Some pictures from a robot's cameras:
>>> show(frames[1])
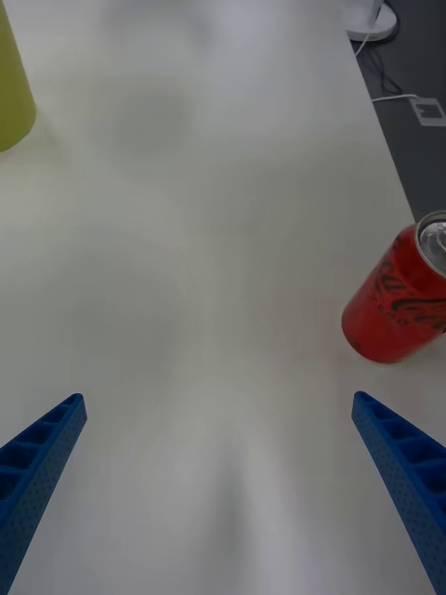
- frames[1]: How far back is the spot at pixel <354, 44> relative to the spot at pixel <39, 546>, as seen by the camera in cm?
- Roughly 179.9 cm
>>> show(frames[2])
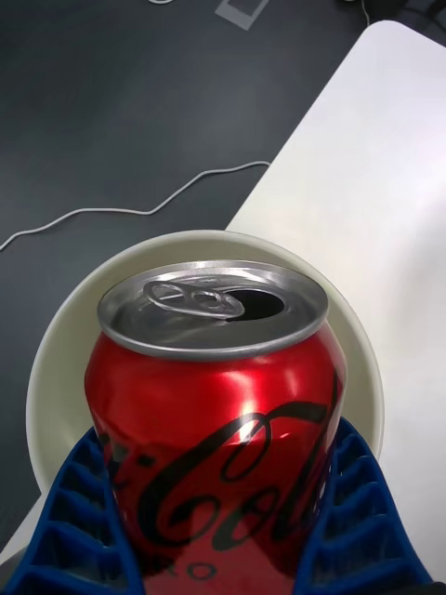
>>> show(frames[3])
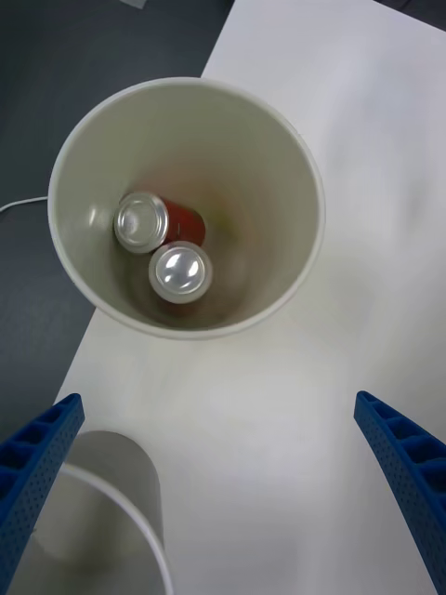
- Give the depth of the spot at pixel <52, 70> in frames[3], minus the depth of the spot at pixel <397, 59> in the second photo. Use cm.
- 82.8 cm
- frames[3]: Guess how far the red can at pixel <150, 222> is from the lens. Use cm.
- Roughly 37.3 cm
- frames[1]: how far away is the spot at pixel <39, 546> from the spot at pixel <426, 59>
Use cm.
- Roughly 261.3 cm
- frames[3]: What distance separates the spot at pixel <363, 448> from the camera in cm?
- Roughly 49.3 cm
